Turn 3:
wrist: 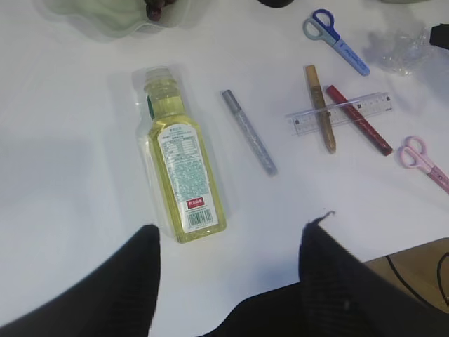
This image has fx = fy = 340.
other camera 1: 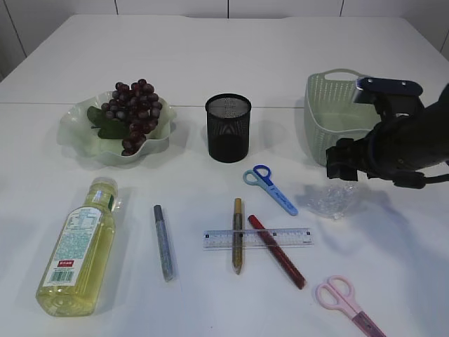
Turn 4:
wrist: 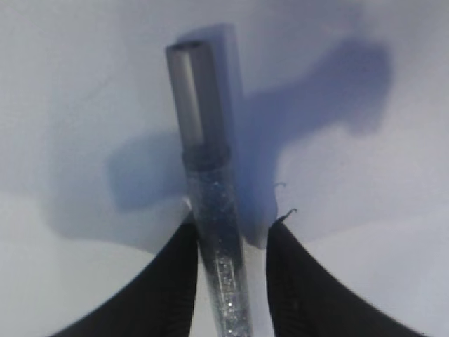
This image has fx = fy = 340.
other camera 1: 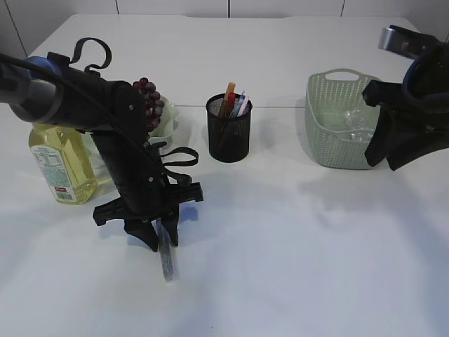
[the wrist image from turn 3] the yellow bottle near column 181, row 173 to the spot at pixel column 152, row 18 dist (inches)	8.3
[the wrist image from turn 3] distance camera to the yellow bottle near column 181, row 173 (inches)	14.7
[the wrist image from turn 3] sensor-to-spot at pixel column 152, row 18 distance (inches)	17.4
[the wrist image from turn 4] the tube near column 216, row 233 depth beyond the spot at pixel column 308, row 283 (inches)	1.0
